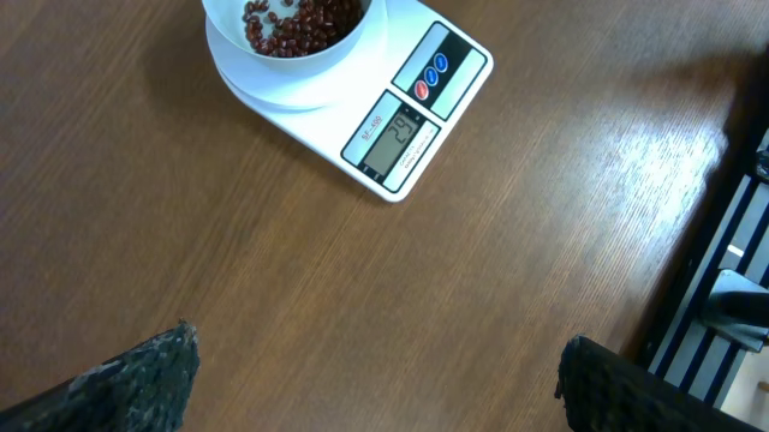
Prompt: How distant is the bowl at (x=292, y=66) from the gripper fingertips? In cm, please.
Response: 23.3 cm

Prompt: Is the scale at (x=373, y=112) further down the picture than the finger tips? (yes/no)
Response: No

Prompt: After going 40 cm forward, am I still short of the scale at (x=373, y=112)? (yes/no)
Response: No

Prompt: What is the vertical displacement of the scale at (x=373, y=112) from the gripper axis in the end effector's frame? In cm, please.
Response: Up by 1.0 cm

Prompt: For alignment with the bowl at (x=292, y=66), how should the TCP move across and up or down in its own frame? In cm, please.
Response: Left by 6.5 cm, up by 4.7 cm

